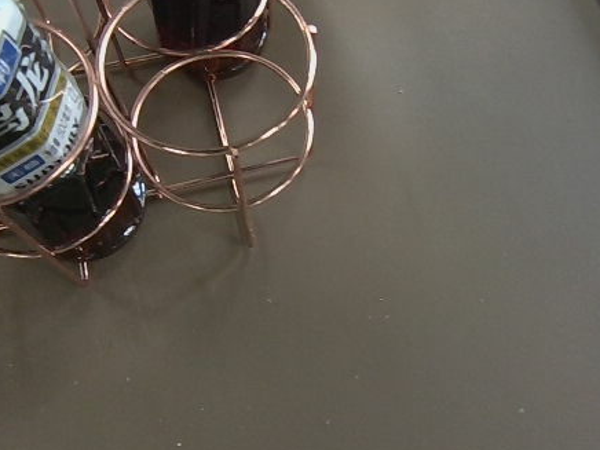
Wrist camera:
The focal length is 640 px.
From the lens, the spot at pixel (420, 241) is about 348 mm away.
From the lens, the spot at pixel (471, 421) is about 317 mm away.
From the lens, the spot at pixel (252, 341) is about 328 mm away.
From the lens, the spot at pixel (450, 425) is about 316 mm away.
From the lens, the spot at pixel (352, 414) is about 317 mm away.
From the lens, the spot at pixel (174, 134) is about 369 mm away.
